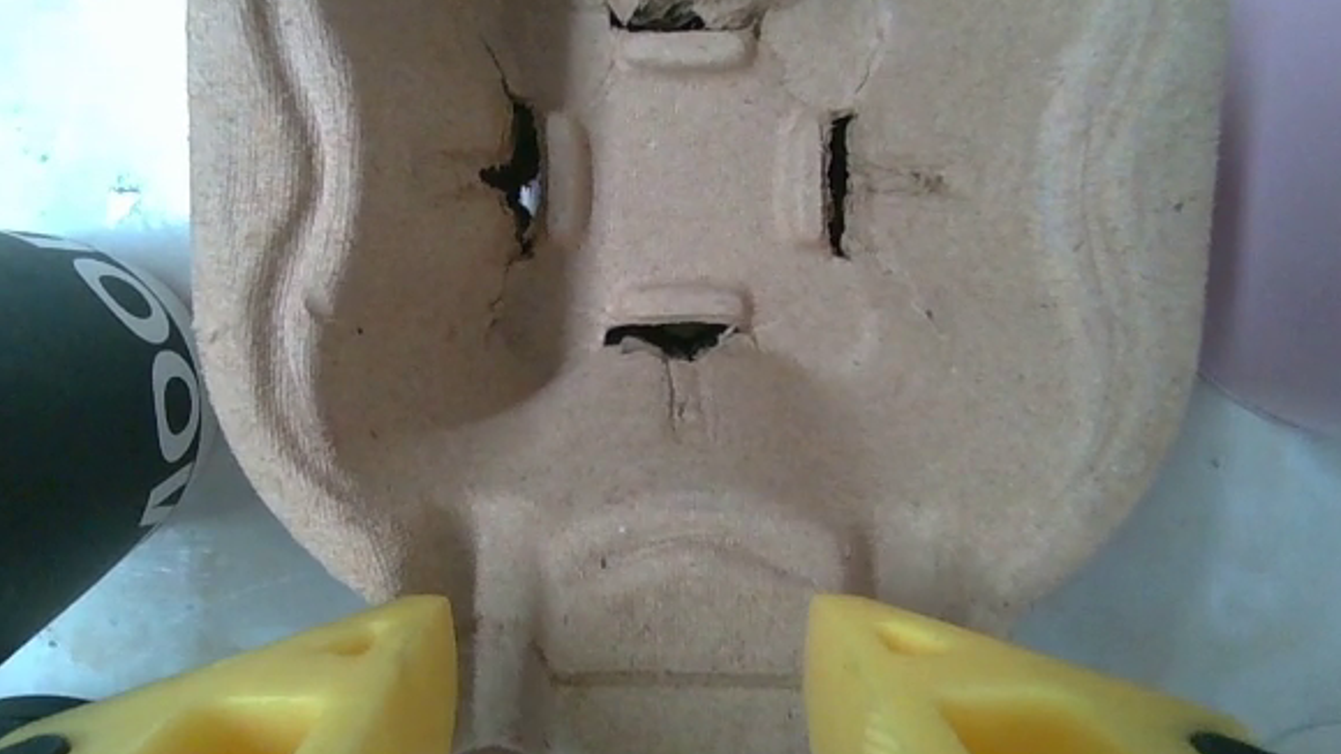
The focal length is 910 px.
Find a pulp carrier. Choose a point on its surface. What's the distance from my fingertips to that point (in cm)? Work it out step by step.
Where the fingertips would meet: at (630, 642), depth ≈ 9.3 cm
Pulp carrier: at (694, 197), depth ≈ 13.2 cm
Forward = object depth − fingertip depth = 13.2 − 9.3 = 3.9 cm
Right of the fingertips ≈ 0.9 cm
Down from the fingertips ≈ -5.0 cm
Total distance = √(forward² + right² + down²) = √(3.9² + 0.9² + (-5.0)²) = 6.4 cm
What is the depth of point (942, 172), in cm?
11.1
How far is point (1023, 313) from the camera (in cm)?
10.2
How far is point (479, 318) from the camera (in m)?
0.13
